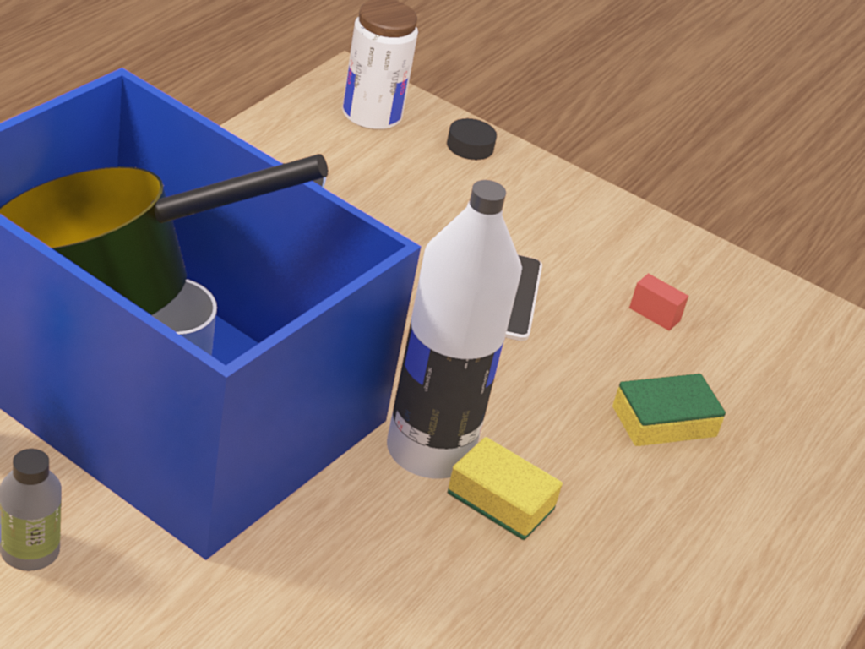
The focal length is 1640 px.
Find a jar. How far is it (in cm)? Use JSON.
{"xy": [380, 64], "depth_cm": 195.8}
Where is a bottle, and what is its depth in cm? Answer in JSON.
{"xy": [30, 512], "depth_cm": 136.5}
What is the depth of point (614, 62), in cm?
361.4
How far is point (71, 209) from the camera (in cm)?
161.4
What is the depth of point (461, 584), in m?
1.481
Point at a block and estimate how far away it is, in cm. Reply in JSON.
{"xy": [658, 302], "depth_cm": 180.4}
